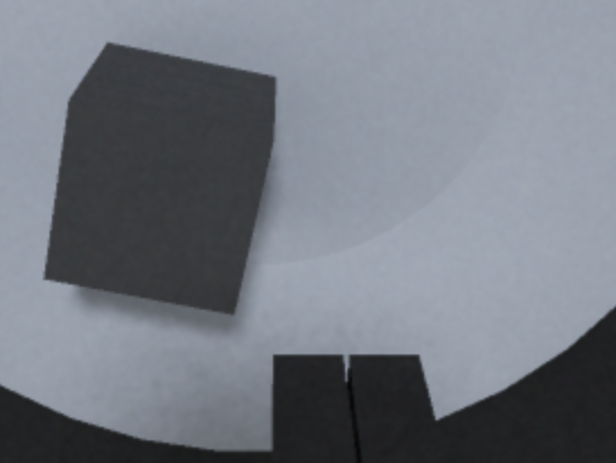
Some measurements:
The distance between the camera and the cube at pixel (161, 177) comes out to 17cm.
Checking the spot at (472, 238) against the spot at (122, 226), the one with less depth is the spot at (122, 226).
The distance of the spot at (125, 348) from the spot at (122, 226) is about 6cm.
The distance between the camera and the spot at (48, 98) comes out to 21cm.
The range from the camera to the spot at (574, 186) is 21cm.
The camera is separated from the spot at (125, 348) by 23cm.
Measured from the camera, the spot at (479, 371) is 23cm away.
